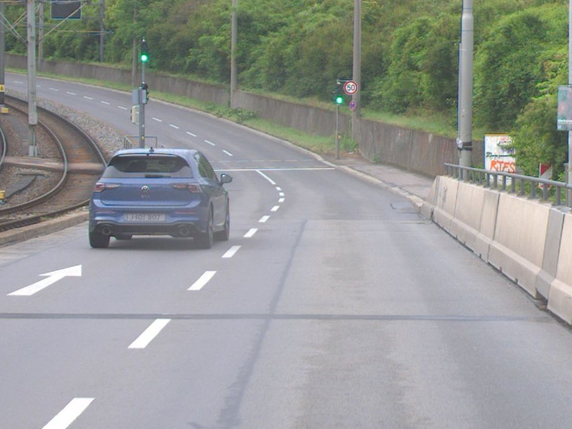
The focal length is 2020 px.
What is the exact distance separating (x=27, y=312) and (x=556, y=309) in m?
4.77

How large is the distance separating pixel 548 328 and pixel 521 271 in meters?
6.87

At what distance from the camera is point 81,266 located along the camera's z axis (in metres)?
23.9

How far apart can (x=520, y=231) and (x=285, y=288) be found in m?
5.04

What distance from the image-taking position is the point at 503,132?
5952cm

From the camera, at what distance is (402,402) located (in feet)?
39.2

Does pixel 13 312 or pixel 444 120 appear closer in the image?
pixel 13 312

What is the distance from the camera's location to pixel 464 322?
55.7ft

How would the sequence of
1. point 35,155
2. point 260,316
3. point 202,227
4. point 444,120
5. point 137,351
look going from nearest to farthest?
point 137,351 < point 260,316 < point 202,227 < point 444,120 < point 35,155

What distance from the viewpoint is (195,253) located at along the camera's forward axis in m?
27.2

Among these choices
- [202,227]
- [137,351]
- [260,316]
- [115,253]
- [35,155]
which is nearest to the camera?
[137,351]

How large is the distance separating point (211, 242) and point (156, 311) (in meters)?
10.4

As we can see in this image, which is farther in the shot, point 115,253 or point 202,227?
point 202,227

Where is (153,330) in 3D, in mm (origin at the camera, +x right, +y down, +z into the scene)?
(-1052, 912, 16074)

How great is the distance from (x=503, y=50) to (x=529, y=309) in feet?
147

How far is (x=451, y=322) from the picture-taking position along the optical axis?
1707 centimetres

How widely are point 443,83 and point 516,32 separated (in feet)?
41.8

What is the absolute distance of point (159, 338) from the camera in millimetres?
15613

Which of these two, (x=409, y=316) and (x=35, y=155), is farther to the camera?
(x=35, y=155)

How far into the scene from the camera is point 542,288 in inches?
815

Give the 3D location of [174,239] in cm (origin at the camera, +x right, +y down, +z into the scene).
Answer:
(-164, 37, 2991)

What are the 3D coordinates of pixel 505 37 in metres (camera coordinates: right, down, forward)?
(6.78, -5.44, 62.01)

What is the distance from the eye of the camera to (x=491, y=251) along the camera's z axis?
2728cm
